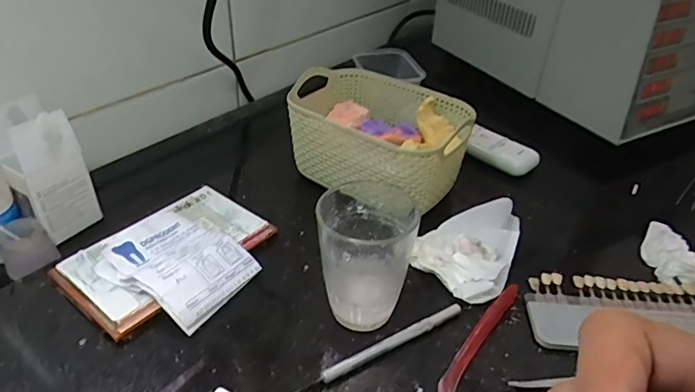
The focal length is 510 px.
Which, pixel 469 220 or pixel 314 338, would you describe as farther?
pixel 469 220

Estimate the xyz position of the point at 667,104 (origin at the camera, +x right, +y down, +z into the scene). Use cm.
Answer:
(37.6, -10.7, 59.7)

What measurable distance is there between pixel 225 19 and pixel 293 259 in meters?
0.35

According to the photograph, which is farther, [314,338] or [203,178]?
[203,178]

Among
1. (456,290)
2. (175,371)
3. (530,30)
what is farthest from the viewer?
(530,30)

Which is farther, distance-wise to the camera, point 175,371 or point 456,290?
point 456,290

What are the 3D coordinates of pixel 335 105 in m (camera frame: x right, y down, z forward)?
(-0.013, -0.097, 0.549)

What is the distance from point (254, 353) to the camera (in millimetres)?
348

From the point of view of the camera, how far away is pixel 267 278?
0.41m

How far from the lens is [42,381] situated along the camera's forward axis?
0.33 metres

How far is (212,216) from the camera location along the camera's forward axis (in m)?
0.45

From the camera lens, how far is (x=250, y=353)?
0.35 m

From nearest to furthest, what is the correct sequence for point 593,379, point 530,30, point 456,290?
1. point 593,379
2. point 456,290
3. point 530,30

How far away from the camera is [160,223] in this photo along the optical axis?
1.394 ft

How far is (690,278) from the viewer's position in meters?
0.40

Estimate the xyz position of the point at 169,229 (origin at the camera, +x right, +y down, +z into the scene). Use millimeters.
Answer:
(-146, 28, 419)

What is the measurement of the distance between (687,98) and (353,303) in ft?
1.65

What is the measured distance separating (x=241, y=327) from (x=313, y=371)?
0.212ft

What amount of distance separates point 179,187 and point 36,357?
0.41 m

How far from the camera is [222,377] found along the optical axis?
33.4 centimetres

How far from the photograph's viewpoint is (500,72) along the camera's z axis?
0.69 metres

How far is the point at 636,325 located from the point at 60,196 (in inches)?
17.54

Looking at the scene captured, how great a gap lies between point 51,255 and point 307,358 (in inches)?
9.67
